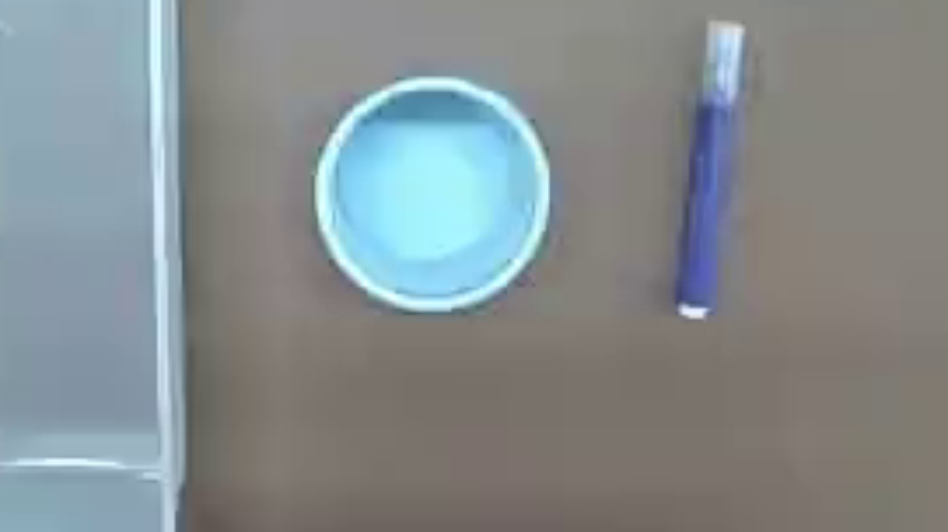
Test: the blue pencil holder at (435, 194) width greater than 53 mm? Yes or no? Yes.
Tell me the distance from the camera to the purple marker at (708, 176). Use mm. Tell me briefly. The depth is 606 mm.
